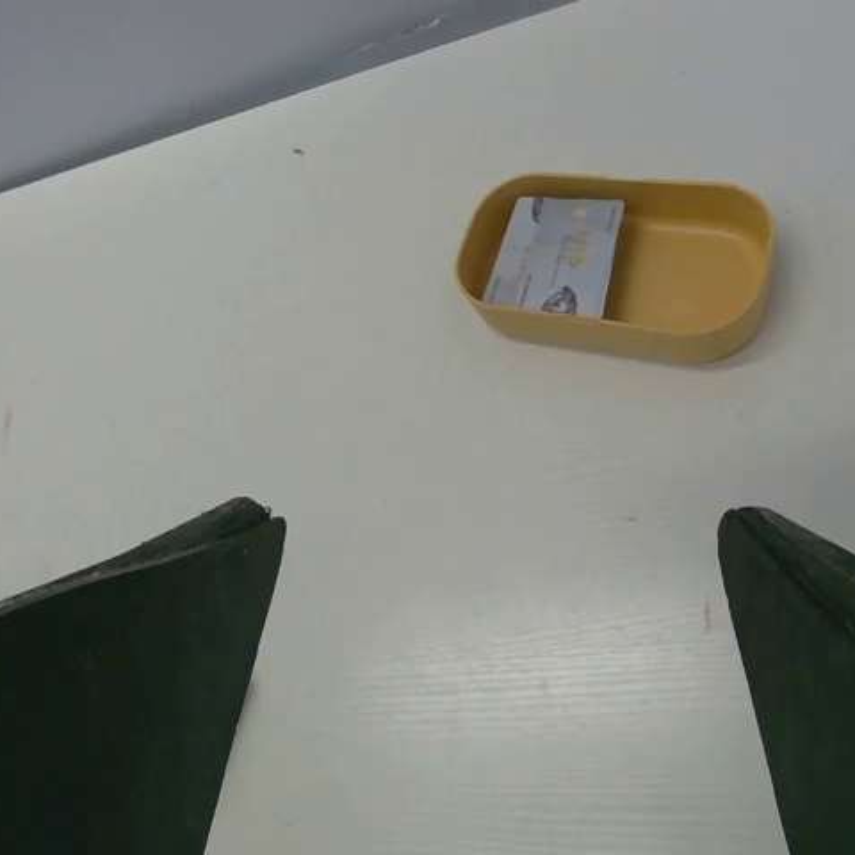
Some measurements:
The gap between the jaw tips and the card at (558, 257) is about 35.0 centimetres.
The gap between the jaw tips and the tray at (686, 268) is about 36.1 centimetres.
